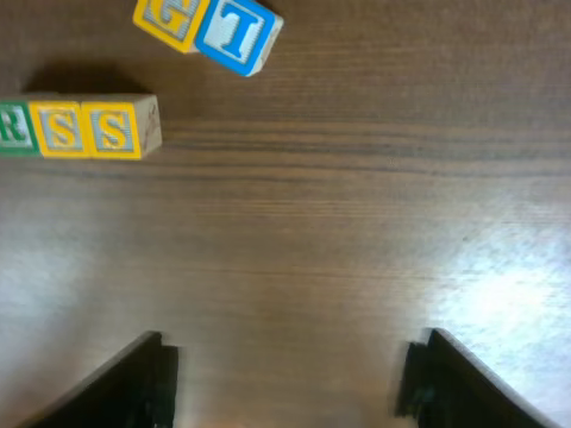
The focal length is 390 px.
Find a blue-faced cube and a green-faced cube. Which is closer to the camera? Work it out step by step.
Blue-faced cube: pixel (239, 30), depth ≈ 17.6 cm
Green-faced cube: pixel (6, 117), depth ≈ 21.2 cm
Compare the depths: 17.6 < 21.2
Closer to the camera: blue-faced cube
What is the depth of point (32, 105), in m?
0.207
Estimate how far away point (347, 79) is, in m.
0.207
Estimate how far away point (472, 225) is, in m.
0.231
